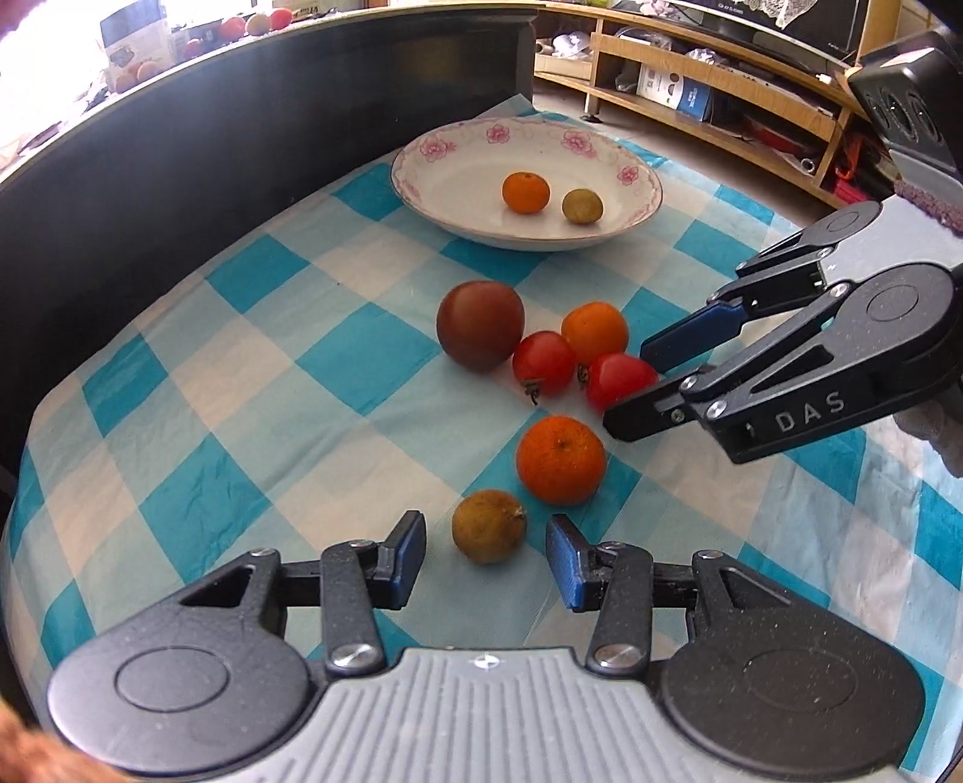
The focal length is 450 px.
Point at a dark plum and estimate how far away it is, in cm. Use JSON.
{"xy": [480, 326], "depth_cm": 18.9}
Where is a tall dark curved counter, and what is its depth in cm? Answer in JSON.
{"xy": [241, 133], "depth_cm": 22.4}
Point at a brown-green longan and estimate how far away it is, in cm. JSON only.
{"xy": [582, 206], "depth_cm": 25.5}
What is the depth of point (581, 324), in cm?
20.0
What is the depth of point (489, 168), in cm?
30.3
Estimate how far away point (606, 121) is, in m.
1.139
